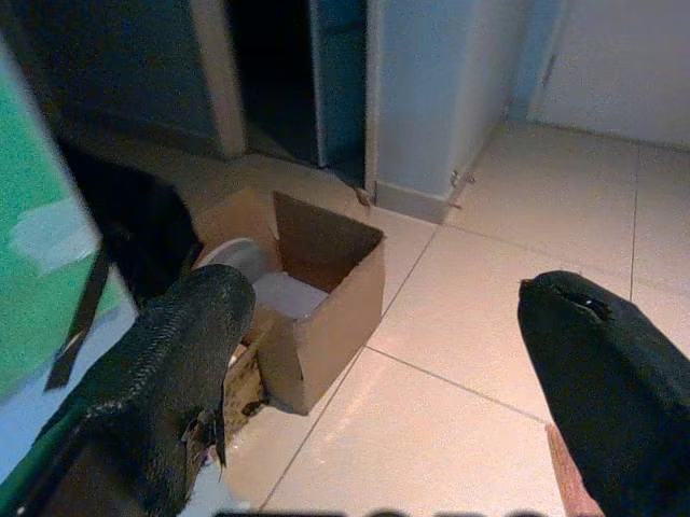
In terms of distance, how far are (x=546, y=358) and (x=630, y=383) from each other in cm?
2.2

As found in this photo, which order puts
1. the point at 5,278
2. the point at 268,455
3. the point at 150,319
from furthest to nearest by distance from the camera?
the point at 268,455 > the point at 5,278 > the point at 150,319

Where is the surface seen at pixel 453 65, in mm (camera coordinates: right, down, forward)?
(243, -446, 1014)

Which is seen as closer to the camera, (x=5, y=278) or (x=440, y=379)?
(x=5, y=278)

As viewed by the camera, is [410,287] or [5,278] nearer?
[5,278]

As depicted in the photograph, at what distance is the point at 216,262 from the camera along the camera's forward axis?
883 millimetres

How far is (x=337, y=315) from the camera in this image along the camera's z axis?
836 millimetres

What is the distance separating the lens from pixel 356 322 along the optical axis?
3.008 feet

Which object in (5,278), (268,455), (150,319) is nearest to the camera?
(150,319)

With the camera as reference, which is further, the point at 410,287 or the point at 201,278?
the point at 410,287

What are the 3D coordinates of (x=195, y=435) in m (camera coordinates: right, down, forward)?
(-0.026, 0.030, 0.074)

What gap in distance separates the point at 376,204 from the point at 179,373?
4.250 ft

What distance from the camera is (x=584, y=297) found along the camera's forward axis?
0.263 feet

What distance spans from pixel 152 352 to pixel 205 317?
14 millimetres

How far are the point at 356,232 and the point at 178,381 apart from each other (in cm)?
84.2

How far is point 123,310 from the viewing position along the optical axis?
377 millimetres

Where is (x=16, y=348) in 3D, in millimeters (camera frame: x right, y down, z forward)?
(-230, 63, 303)

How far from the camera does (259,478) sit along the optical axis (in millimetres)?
804

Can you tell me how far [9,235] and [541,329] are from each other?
0.317 metres

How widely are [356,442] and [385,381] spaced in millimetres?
140

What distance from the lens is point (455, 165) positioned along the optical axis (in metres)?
1.251

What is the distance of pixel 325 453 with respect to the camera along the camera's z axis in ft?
2.736

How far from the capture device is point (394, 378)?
0.932 meters
